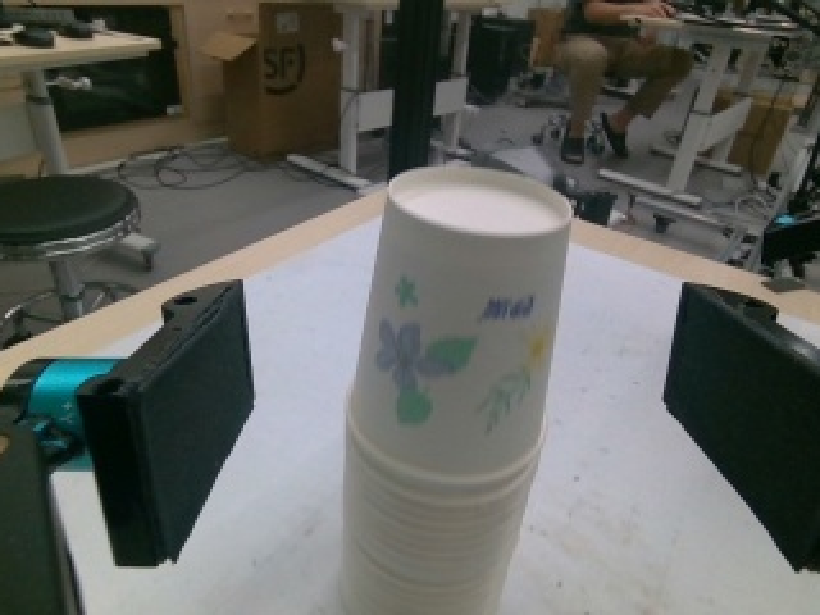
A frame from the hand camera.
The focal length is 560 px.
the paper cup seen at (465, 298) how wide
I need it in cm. Around 5.5 centimeters
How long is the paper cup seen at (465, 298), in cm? Around 9.3 centimeters
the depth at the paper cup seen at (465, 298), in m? Around 0.146 meters
